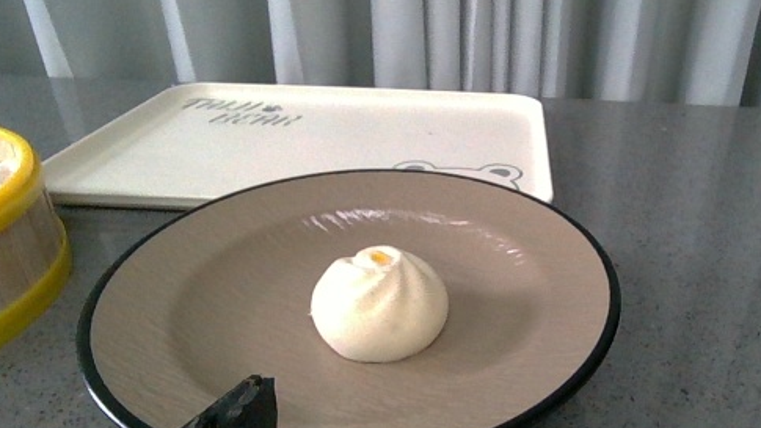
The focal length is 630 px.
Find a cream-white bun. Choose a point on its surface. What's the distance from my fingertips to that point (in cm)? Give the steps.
Where the fingertips would meet: pixel (515, 395), depth ≈ 10.0 cm
Cream-white bun: pixel (378, 303), depth ≈ 25.4 cm
Ahead = object depth - fingertip depth = 25.4 - 10.0 = 15.4 cm
Right of the fingertips ≈ -4.3 cm
Down from the fingertips ≈ -0.3 cm
Total distance = sqrt(ahead^2 + right^2 + down^2) = sqrt(15.4^2 + (-4.3)^2 + (-0.3)^2) = 16.0 cm
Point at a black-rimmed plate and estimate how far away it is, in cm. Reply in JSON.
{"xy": [201, 297], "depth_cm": 28.7}
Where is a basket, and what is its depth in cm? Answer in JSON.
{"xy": [3, 257], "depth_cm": 30.2}
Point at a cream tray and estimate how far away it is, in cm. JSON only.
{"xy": [303, 138], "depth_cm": 55.9}
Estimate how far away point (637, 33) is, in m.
0.659
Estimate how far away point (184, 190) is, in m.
0.465
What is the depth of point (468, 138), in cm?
56.1
